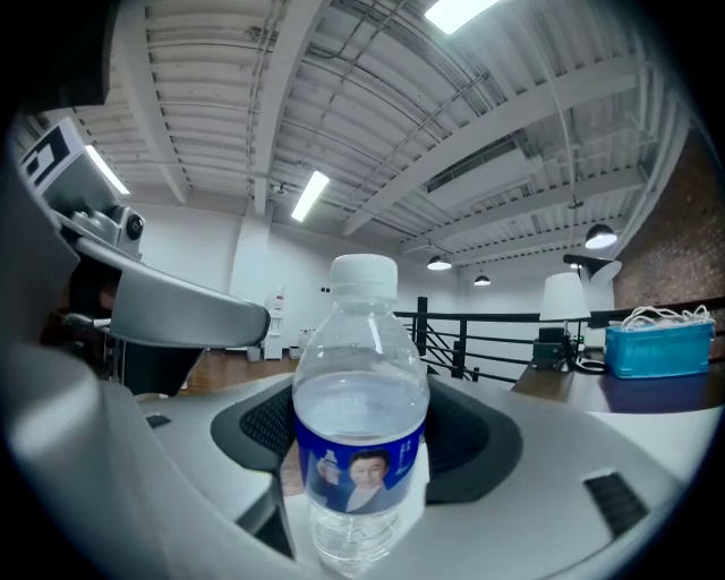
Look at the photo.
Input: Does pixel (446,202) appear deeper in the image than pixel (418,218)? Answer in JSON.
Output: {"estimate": false}
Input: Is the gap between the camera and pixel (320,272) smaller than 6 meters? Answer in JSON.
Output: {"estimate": true}
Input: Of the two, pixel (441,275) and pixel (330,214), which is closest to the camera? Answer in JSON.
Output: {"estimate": "pixel (330,214)"}
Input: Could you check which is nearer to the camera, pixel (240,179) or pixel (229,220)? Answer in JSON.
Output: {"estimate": "pixel (240,179)"}
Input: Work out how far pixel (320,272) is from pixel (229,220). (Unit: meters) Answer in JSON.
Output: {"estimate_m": 2.01}
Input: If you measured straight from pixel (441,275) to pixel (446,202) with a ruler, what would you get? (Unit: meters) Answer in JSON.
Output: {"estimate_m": 3.14}
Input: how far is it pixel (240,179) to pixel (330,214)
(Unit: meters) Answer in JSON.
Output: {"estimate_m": 1.74}
